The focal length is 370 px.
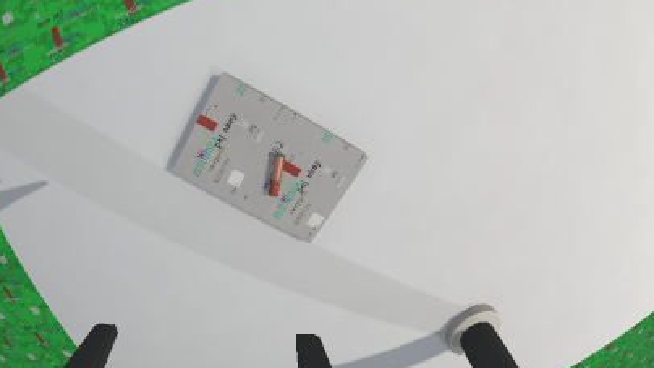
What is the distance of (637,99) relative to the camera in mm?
435

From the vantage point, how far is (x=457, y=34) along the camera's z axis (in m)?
0.372

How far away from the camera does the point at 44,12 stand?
33.98 inches

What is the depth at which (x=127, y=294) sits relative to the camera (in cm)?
43.3

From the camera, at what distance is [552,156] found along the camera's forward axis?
0.443 meters

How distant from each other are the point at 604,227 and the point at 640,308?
36.6cm

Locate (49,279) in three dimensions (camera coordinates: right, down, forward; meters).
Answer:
(-0.385, 0.141, 0.412)

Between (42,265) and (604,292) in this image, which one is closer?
(42,265)

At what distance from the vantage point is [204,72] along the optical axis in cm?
35.1

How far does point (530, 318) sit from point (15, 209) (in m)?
0.801

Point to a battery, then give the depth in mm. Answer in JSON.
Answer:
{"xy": [276, 175], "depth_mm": 375}

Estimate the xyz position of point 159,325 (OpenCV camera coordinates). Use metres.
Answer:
(-0.226, 0.199, 0.457)

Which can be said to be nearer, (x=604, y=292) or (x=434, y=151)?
(x=434, y=151)

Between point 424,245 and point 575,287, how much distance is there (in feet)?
1.130

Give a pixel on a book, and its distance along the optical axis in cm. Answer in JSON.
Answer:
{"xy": [248, 153], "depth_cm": 37.3}

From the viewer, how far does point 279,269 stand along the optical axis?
445 mm

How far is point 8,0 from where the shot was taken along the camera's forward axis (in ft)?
2.677

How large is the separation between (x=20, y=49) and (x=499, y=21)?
1342 mm

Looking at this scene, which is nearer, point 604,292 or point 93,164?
point 93,164
